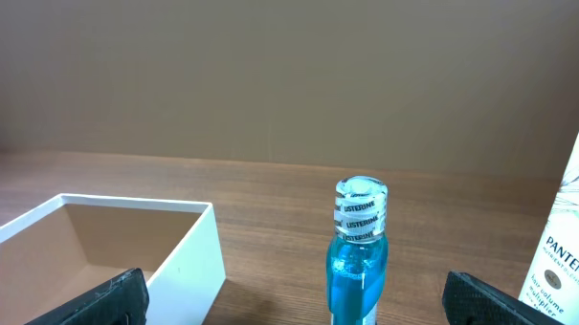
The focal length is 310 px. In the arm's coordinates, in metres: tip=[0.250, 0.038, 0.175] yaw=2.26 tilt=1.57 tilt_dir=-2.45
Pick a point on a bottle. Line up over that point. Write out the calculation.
Bottle: at (358, 249)
Spot straight below the gripper: below the picture
Offset right in the picture ≈ 0.032 m
Offset up in the picture ≈ 0.078 m
Picture right, in the arm's axes = (cos(yaw), sin(yaw)) = (cos(2.26), sin(2.26)) = (-0.636, 0.772)
Picture up, in the arm's axes = (-sin(yaw), cos(yaw)) = (-0.772, -0.636)
Move = offset right * picture right + offset up * picture up = 0.032 * (-0.636, 0.772) + 0.078 * (-0.772, -0.636) = (-0.081, -0.025) m
Goal = tip + move = (0.250, 0.038) + (-0.081, -0.025) = (0.169, 0.013) m
Distance to move = sqrt((-0.081)^2 + (-0.025)^2) = 0.085 m
Already lined up (within 0.02 m)? 0.085 >= 0.02, so no
